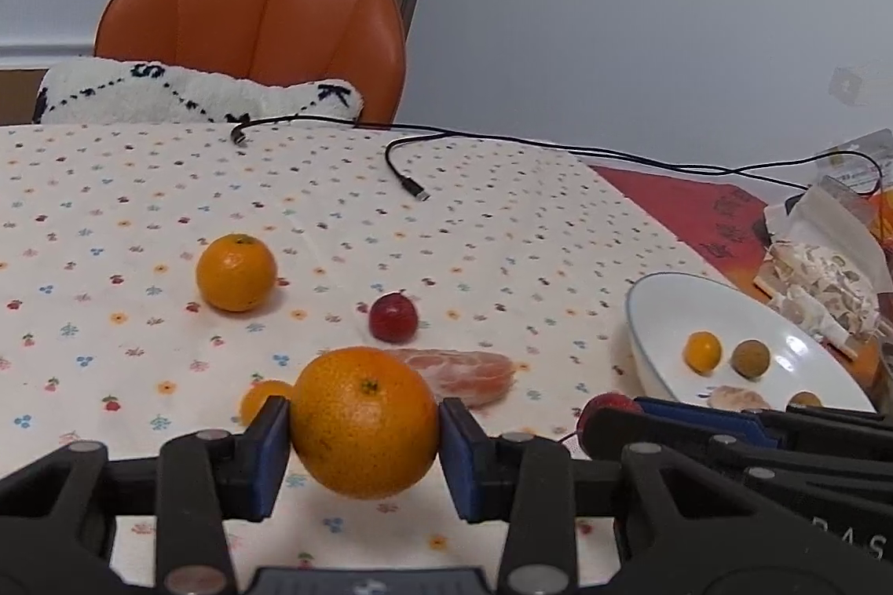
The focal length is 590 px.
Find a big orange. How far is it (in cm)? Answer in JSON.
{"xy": [362, 412], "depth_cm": 13.7}
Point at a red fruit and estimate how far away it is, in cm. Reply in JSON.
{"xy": [393, 316], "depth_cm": 28.6}
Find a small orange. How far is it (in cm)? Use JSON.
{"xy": [236, 274], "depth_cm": 26.8}
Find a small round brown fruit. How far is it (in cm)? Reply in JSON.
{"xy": [750, 359], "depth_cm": 32.3}
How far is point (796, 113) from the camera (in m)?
0.773
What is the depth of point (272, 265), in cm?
28.2
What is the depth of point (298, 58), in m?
0.876
